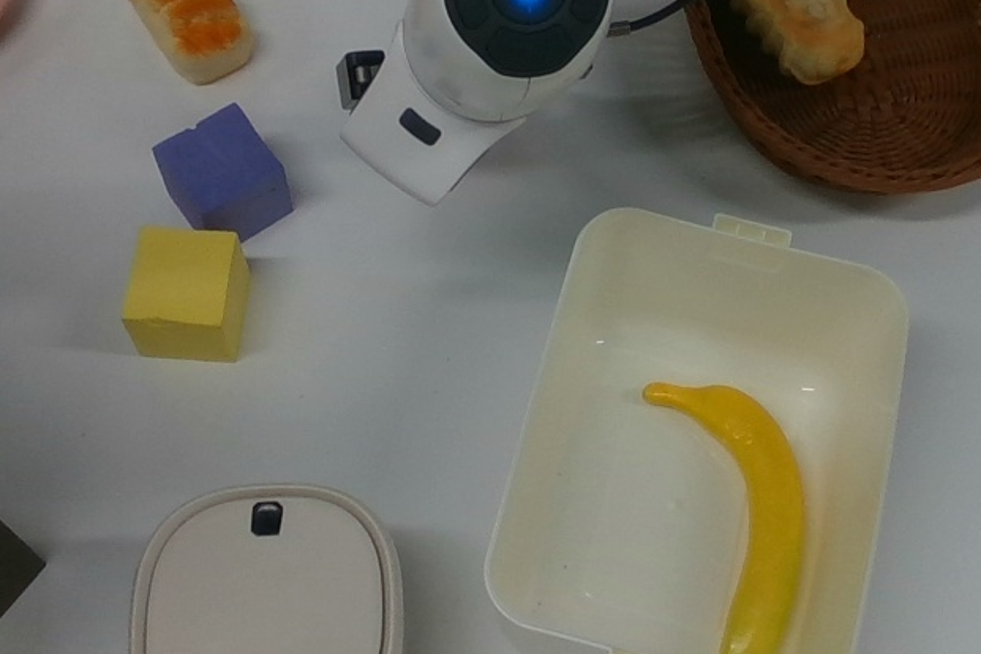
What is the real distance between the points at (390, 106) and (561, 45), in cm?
15.4
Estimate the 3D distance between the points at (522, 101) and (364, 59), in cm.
20.8
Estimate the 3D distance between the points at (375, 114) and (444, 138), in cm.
3.7
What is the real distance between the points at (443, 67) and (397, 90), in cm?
10.5
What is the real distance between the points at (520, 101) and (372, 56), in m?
0.22
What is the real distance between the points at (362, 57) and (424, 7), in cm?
22.8
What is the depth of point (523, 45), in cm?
57.0
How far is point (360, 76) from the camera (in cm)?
80.1
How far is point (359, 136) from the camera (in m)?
0.71
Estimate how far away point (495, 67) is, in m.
0.58
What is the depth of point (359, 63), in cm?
80.0
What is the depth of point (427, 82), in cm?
67.9
